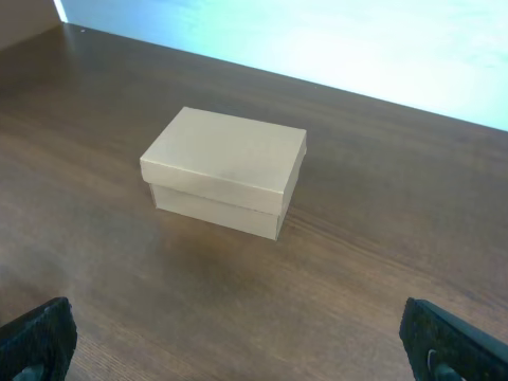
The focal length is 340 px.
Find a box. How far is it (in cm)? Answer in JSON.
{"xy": [221, 160], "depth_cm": 45.3}
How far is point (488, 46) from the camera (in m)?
0.601
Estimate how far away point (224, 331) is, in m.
0.398
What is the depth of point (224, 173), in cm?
43.7
